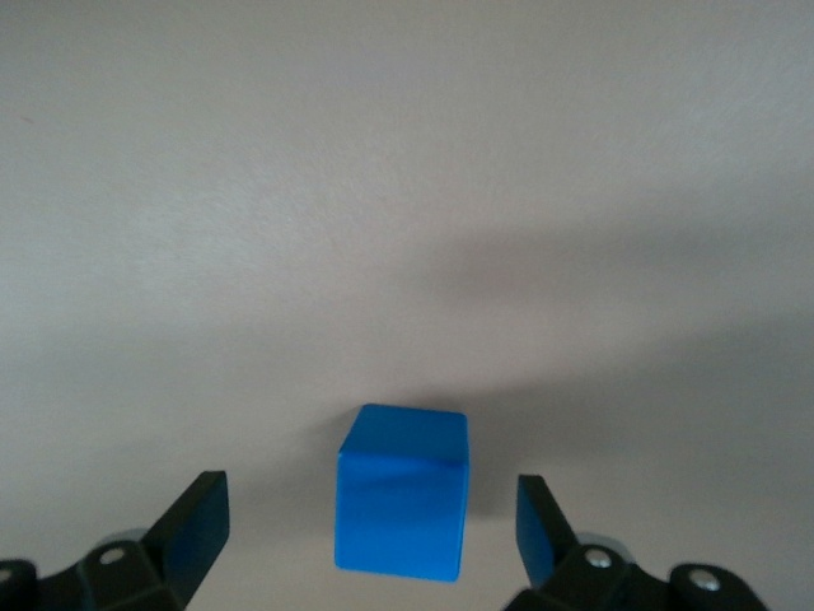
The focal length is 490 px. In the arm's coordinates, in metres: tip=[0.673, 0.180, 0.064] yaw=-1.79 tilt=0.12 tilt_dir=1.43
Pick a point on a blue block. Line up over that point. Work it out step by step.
Blue block: pixel (403, 494)
Going straight down, the gripper lands at: (385, 465)
Gap right in the picture ≈ 0.007 m
Gap up in the picture ≈ -0.011 m
Picture right, in the arm's axes = (cos(yaw), sin(yaw)) = (cos(-1.79), sin(-1.79)) = (-0.217, -0.976)
Picture up, in the arm's axes = (-sin(yaw), cos(yaw)) = (0.976, -0.217)
Move = gap right · picture right + gap up · picture up = 0.007 · (-0.217, -0.976) + (-0.011) · (0.976, -0.217) = (-0.012, -0.004) m
Target = tip + move = (0.673, 0.180) + (-0.012, -0.004) = (0.661, 0.176) m
Distance to move = √((-0.012)² + (-0.004)²) = 0.013 m
Lined up before the move (within 0.02 m)? 0.013 < 0.02, so yes
